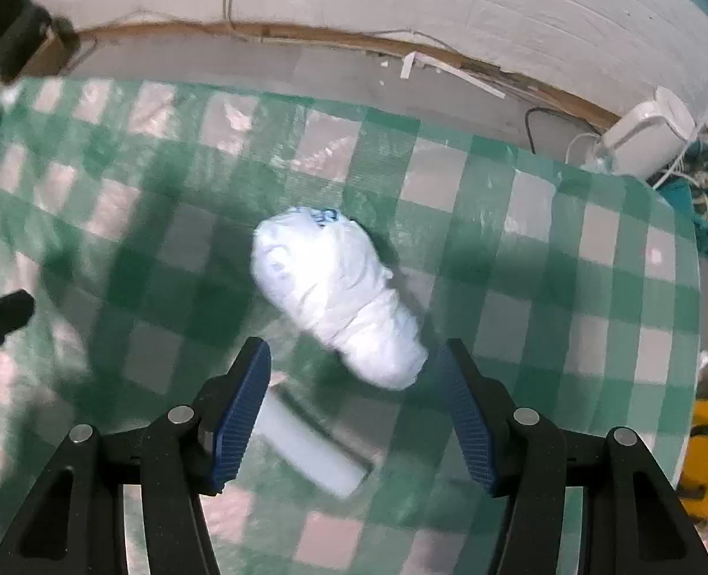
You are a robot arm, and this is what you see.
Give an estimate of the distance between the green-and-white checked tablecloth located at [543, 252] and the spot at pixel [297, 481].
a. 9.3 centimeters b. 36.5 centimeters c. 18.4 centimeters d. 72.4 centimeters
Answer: c. 18.4 centimeters
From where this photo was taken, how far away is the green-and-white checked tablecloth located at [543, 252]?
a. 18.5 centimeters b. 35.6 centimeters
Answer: a. 18.5 centimeters
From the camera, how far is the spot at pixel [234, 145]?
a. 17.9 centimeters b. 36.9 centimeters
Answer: a. 17.9 centimeters
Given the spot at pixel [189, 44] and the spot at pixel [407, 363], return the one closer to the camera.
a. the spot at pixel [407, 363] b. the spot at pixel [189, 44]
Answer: a. the spot at pixel [407, 363]
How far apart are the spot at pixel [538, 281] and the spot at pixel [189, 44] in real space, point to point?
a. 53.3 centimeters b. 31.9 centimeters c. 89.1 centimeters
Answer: c. 89.1 centimeters
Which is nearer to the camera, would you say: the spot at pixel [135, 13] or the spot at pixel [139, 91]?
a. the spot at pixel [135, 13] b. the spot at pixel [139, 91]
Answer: b. the spot at pixel [139, 91]
